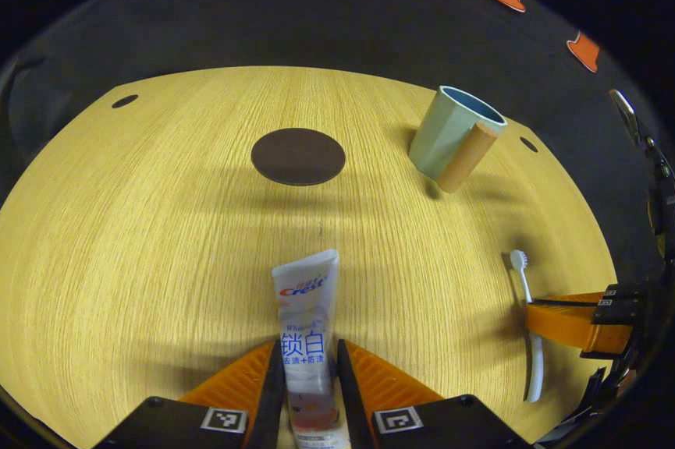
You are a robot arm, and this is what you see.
Find the distance between the table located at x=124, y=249 and the camera.
(A) 16.0 cm
(B) 8.2 cm
(A) 16.0 cm
Measure the width of the coaster from the image.
(A) 45.5 cm
(B) 26.7 cm
(C) 15.6 cm
(D) 9.1 cm
(D) 9.1 cm
